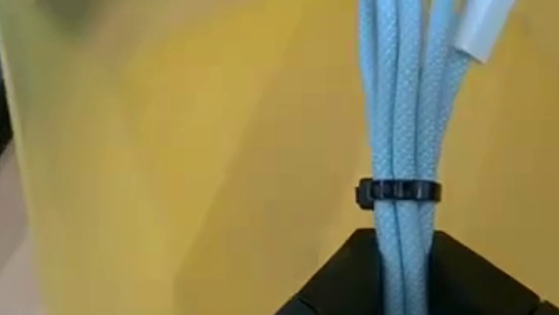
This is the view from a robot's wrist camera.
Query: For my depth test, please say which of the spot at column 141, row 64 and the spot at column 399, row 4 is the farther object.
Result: The spot at column 141, row 64
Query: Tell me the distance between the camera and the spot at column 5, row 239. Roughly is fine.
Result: Approximately 228 mm
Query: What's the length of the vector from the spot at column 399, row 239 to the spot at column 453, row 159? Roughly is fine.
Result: Approximately 114 mm
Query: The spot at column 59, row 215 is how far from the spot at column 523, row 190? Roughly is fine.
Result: Approximately 147 mm
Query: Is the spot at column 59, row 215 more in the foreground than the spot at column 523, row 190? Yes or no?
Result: Yes
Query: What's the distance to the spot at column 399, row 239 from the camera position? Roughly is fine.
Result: Approximately 89 mm
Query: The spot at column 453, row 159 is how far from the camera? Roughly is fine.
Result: Approximately 194 mm
